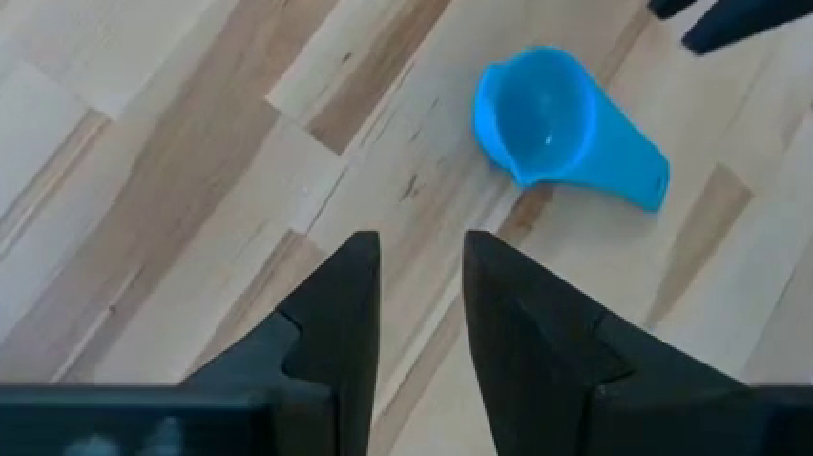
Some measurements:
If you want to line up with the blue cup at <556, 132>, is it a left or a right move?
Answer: Right
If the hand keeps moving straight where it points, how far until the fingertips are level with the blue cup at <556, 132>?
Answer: 7.8 inches
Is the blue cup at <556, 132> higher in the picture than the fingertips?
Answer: Yes
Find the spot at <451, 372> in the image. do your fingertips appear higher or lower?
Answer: Higher
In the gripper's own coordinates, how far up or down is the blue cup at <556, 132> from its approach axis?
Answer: Down 1.6 inches
